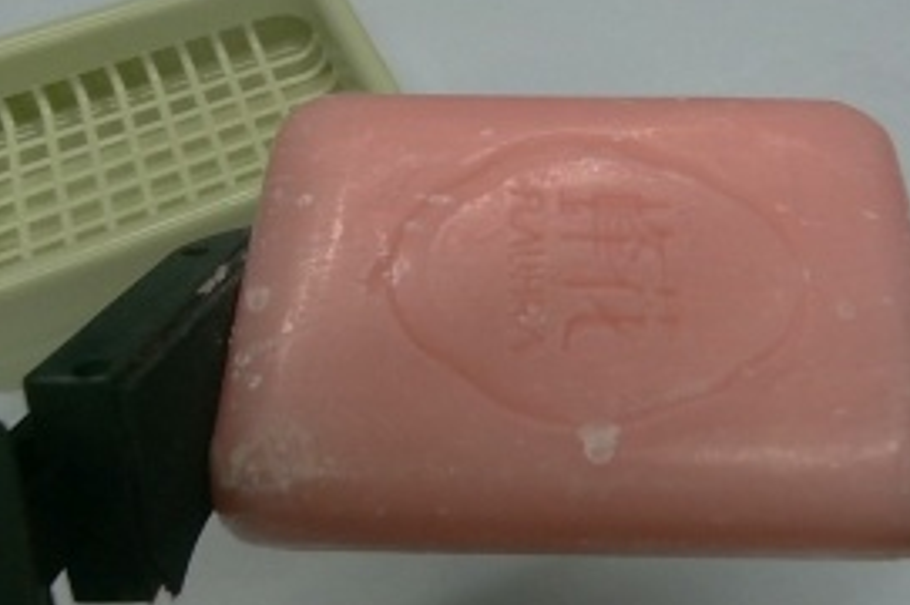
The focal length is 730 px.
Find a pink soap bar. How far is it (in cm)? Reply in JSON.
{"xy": [589, 334], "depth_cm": 7.2}
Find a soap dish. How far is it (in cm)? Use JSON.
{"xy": [62, 149], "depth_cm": 19.2}
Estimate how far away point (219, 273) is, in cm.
8.1
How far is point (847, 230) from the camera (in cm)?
7.8
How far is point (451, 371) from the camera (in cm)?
7.1
